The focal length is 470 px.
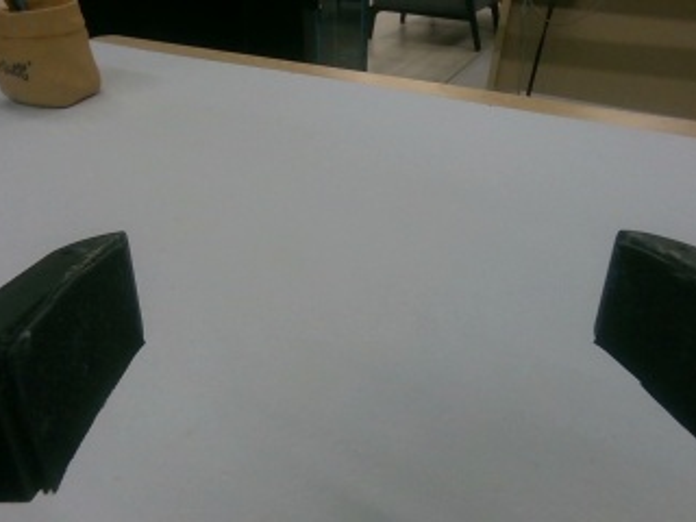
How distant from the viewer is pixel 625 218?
0.271m

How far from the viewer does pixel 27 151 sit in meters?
0.338

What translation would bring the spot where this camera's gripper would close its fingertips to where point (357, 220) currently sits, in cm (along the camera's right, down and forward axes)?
(0.0, -2.9, 15.6)

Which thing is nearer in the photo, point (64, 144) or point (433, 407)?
point (433, 407)

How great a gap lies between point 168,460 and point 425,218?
180 mm

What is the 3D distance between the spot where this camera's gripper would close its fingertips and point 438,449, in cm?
7.7

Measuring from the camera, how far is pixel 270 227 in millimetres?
264

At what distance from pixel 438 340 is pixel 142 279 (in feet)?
0.469

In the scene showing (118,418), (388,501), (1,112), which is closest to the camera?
(388,501)

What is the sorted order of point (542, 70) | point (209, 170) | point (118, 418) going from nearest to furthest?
point (118, 418) → point (209, 170) → point (542, 70)

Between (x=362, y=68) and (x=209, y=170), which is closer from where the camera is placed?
(x=209, y=170)

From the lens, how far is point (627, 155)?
33.4 cm

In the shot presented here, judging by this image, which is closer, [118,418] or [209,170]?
[118,418]

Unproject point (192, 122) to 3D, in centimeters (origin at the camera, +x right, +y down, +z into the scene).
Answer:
(-12.7, -11.3, 38.2)

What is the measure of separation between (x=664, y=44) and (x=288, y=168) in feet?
4.552

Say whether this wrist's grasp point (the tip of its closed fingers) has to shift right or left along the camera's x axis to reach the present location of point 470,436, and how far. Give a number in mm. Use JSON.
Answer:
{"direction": "right", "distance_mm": 36}

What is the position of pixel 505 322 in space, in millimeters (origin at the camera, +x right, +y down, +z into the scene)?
(68, 27, 206)

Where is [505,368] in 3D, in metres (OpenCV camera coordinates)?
(0.061, 0.042, 0.186)

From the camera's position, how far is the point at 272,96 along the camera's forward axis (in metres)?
0.432

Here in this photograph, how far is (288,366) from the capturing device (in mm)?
186

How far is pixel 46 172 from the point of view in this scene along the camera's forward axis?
1.026 ft

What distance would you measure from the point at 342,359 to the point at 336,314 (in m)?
0.026

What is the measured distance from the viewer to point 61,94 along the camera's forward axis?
398mm

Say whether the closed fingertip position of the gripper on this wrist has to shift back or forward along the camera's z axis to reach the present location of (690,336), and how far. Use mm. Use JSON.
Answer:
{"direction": "back", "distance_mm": 40}

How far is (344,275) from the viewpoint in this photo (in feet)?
0.759

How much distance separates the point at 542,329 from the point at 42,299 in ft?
0.617

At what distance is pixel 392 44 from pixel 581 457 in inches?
139.60
